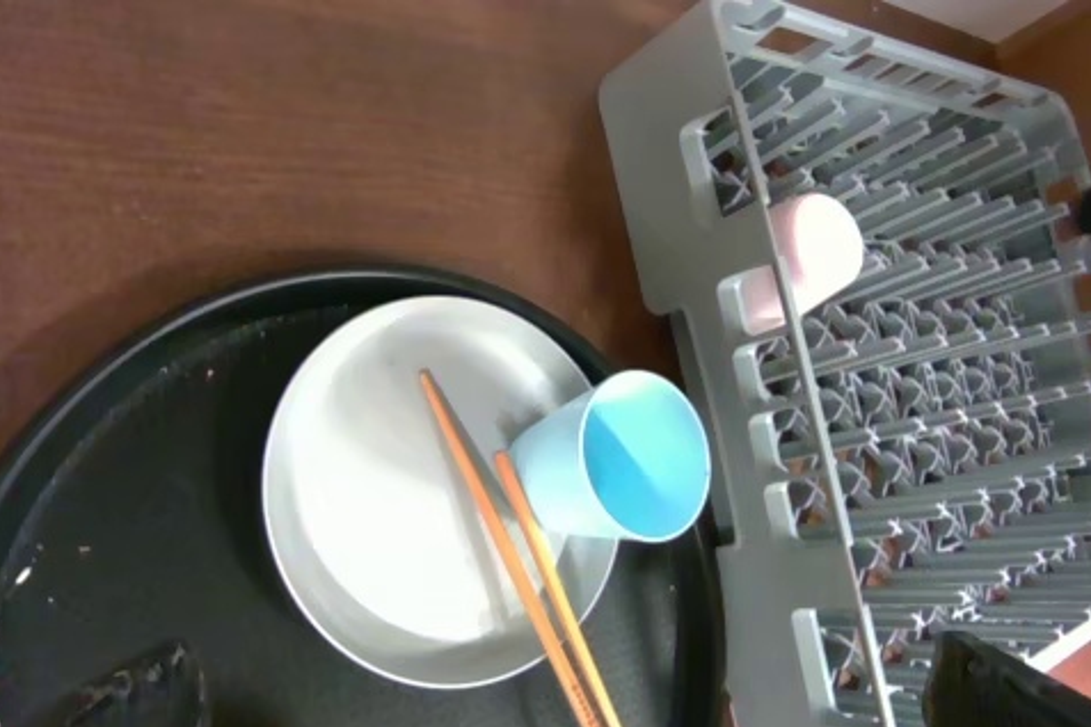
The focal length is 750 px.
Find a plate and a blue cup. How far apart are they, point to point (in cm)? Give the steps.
Plate: pixel (399, 586), depth: about 34.8 cm
Blue cup: pixel (611, 458), depth: about 37.2 cm
Gap in the image plane: about 11.7 cm
Depth gap = 37.2 - 34.8 = 2.4 cm
Distance = sqrt(gap in the image plane^2 + depth gap^2) = sqrt(11.7^2 + 2.4^2) = 11.9 cm
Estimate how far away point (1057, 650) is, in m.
0.591
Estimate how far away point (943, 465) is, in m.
0.596
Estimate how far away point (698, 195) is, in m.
0.440
